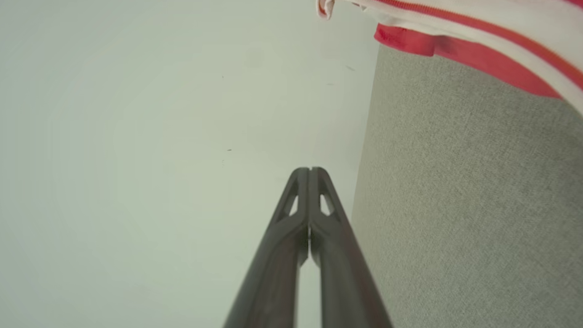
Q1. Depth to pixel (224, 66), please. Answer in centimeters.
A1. 52.7

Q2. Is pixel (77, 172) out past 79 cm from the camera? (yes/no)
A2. No.

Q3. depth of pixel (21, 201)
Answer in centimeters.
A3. 63.9

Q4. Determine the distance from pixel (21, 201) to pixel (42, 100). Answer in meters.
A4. 0.235

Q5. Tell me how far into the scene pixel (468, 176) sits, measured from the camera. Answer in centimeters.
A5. 18.2

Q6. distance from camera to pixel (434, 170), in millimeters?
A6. 224

